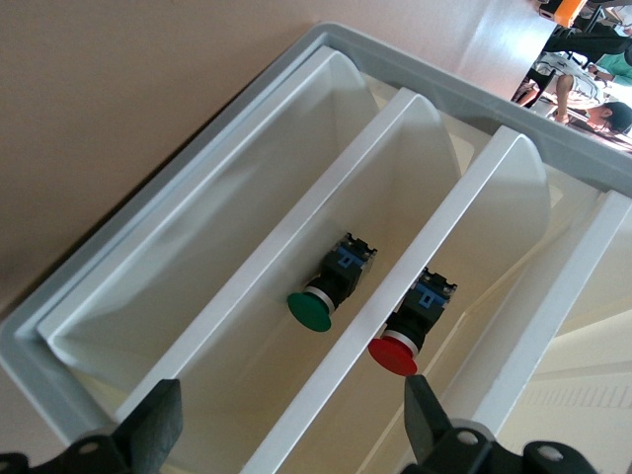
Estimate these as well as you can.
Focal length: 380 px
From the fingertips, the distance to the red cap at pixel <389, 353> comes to 10.0 cm.
